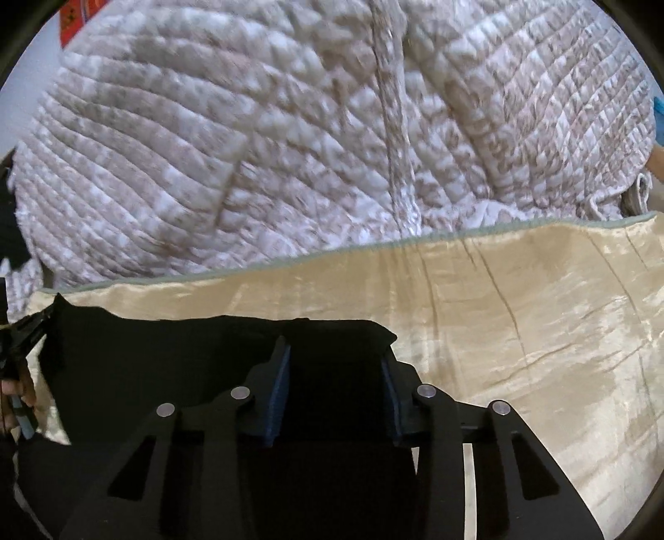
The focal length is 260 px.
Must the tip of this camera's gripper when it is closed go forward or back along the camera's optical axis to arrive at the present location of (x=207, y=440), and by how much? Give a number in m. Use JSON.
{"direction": "back", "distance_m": 0.076}

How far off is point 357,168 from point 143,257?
12.28 inches

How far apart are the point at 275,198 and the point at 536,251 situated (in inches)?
10.97

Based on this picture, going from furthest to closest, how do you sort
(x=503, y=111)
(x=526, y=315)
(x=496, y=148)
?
(x=496, y=148), (x=503, y=111), (x=526, y=315)

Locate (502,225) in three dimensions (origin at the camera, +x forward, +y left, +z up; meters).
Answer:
(0.212, -0.174, 0.055)

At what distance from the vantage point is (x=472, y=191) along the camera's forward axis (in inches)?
10.41

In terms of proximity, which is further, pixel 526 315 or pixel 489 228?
pixel 489 228

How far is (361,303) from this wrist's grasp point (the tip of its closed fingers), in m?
0.074

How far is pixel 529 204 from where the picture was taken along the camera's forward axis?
0.863 ft

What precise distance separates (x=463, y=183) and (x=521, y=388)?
0.760 feet

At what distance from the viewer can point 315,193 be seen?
27.7 centimetres

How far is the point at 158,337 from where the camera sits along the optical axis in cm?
18.6

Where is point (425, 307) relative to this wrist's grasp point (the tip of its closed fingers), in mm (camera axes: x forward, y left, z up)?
(51, -70, 16)

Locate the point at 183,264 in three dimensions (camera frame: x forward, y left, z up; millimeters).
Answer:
(312, 204, 21)

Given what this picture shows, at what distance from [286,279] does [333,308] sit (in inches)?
2.40

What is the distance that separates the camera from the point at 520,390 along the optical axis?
120 millimetres

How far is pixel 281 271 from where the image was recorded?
9.66 inches

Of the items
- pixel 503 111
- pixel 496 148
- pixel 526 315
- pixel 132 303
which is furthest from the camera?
pixel 132 303

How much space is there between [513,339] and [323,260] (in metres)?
0.178

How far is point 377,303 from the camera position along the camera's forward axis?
194 mm

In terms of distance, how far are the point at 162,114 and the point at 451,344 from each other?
340mm

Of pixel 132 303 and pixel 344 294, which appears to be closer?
pixel 344 294

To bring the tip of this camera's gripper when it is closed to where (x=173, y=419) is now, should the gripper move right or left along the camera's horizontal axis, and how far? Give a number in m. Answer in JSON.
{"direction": "left", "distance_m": 0.051}

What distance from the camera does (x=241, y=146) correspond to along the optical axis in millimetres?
210

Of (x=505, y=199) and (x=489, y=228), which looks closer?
(x=489, y=228)

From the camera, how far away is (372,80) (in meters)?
0.176

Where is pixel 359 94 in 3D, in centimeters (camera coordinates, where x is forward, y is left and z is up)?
(18.8, -2.7, 16.9)
